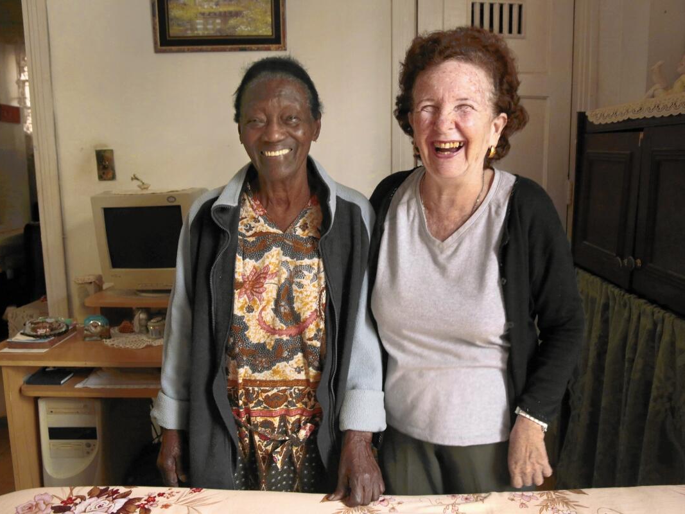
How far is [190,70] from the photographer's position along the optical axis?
7.92 feet

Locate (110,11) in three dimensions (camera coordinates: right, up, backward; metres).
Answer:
(-0.96, 1.02, -2.38)

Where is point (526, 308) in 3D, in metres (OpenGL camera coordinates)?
(0.35, -0.10, -1.07)

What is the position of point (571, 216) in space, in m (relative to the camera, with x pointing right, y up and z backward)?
(1.02, 0.18, -2.51)

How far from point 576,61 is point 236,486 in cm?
215

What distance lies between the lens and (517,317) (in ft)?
3.50

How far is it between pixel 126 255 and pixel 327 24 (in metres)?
1.24

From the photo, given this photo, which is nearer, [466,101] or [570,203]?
[466,101]

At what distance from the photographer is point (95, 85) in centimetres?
243

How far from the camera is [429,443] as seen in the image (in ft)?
3.72

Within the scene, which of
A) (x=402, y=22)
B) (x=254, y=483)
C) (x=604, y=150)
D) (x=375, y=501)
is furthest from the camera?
(x=402, y=22)

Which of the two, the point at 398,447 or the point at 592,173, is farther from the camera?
the point at 592,173

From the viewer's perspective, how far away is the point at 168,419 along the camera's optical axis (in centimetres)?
122

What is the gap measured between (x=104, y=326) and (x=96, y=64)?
3.68ft

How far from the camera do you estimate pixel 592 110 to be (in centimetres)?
219

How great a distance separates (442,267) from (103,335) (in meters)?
1.50

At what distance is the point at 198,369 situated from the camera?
115 cm

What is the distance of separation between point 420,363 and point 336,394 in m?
0.19

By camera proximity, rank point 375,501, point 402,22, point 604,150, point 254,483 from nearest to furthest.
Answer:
point 375,501 < point 254,483 < point 604,150 < point 402,22

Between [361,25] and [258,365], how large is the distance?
1.70 m

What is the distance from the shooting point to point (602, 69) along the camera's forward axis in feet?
7.71

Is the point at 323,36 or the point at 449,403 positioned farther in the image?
the point at 323,36

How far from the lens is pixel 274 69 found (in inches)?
46.6
